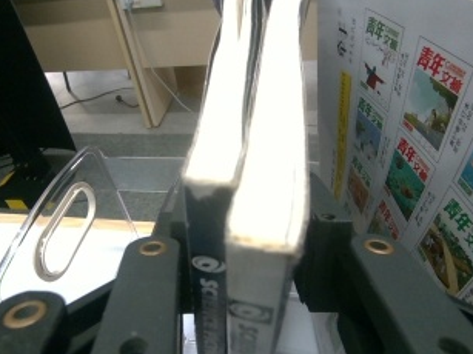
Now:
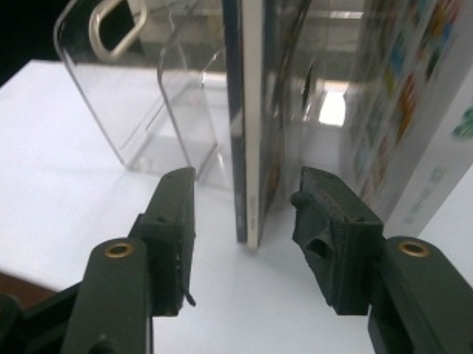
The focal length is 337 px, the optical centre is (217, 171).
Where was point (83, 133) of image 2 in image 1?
hidden
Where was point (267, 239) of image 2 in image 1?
out of view
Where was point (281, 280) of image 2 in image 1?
out of view
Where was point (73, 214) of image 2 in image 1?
out of view
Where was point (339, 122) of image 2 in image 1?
hidden
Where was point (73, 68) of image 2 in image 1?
hidden
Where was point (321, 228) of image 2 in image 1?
on the gripper
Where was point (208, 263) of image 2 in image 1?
out of view
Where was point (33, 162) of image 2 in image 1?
out of view
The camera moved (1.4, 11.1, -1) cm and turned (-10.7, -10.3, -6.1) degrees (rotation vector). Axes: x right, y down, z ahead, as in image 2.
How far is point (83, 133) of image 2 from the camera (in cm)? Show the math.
Match in image 1: hidden, so can't triangulate
Depth by eye ≈ 37.6 cm
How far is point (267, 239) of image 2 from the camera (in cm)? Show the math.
Match in image 1: out of view, so can't triangulate
Depth by eye ≈ 25.3 cm
